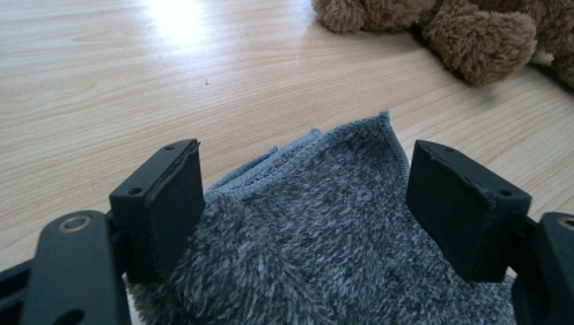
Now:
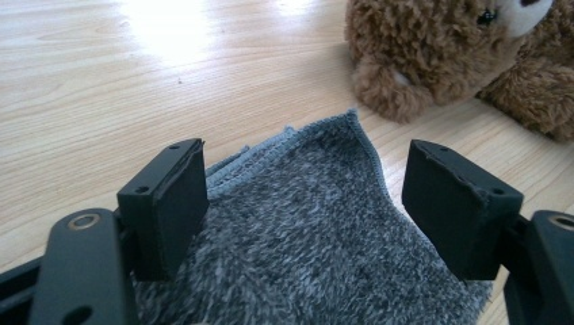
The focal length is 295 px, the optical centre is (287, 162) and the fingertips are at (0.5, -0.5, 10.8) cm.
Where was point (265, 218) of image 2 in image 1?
[296, 218]
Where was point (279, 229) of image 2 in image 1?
[311, 229]
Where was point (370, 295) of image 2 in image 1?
[402, 297]
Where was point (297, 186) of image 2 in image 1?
[327, 187]
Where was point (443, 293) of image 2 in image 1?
[476, 297]
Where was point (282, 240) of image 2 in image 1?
[314, 240]
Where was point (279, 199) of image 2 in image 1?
[310, 199]
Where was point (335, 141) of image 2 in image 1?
[364, 143]
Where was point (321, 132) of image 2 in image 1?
[351, 133]
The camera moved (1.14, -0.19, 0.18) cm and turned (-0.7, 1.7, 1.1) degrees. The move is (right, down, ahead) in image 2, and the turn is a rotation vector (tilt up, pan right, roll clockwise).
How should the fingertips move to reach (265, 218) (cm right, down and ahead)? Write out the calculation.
Match in image 1: (296, 218)
Lens distortion: small
With the camera's turn undone = (296, 218) rotated by (0.7, -1.7, -1.1) degrees = (288, 214)
Shift in x = 288 - 265 = 23 px
Pixels from centre = 288 - 287 = 1 px
Depth = (focal length * move right - pixels from centre * move ahead) / shift = (295 * 1.14 - 1 * 0.18) / 23 = (336.3 - 0.18) / 23 = 336.12 / 23 = 14.6 cm
Right of the camera = (x - centre x) * depth / focal length = (265 - 287) * 14.6 / 295 = -1.1 cm
Down from the camera = (y - centre y) * depth / focal length = (218 - 162) * 14.6 / 295 = 2.8 cm
Offset = (right, down, depth) - fingertips = (-1.1, 2.8, 14.6) - (0.5, -0.5, 10.8) = (-1.6, 3.3, 3.8) cm
Would the fingertips close on that exact spot? no
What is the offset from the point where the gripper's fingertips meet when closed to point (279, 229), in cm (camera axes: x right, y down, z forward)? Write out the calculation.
Match in image 1: (311, 229)
Lens distortion: small
With the camera's turn undone = (311, 229) rotated by (0.7, -1.7, -1.1) degrees = (303, 225)
Shift in x = 303 - 279 = 24 px
Pixels from centre = 303 - 287 = 16 px
Depth = (focal length * move right - pixels from centre * move ahead) / shift = (295 * 1.14 - 16 * 0.18) / 24 = (336.3 - 2.88) / 24 = 333.42 / 24 = 13.9 cm
Right of the camera = (x - centre x) * depth / focal length = (279 - 287) * 13.9 / 295 = -0.4 cm
Down from the camera = (y - centre y) * depth / focal length = (229 - 162) * 13.9 / 295 = 3.2 cm
Offset = (right, down, depth) - fingertips = (-0.4, 3.2, 13.9) - (0.5, -0.5, 10.8) = (-0.9, 3.7, 3.1) cm
Would the fingertips close on that exact spot? no
